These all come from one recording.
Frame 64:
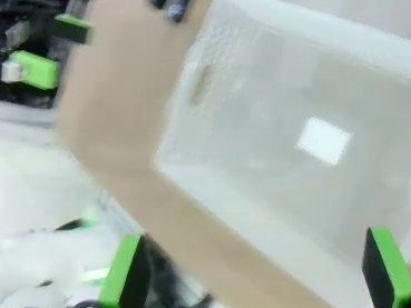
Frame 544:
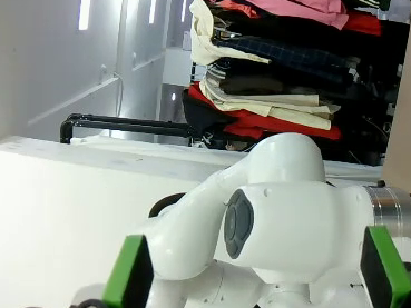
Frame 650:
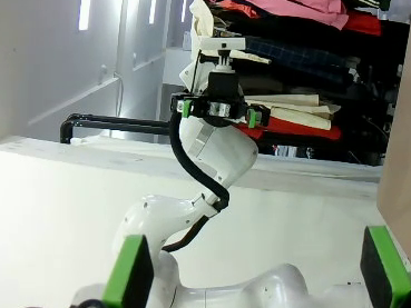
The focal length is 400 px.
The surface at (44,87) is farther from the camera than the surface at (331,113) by 23.3 inches.
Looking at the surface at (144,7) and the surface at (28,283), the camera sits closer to the surface at (28,283).
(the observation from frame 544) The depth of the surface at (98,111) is 141.2 inches.
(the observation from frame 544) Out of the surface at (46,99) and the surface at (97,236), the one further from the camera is the surface at (46,99).
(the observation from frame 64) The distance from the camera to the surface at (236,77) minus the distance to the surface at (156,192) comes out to -3.8 inches.
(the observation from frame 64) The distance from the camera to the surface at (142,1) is 24.9 inches.
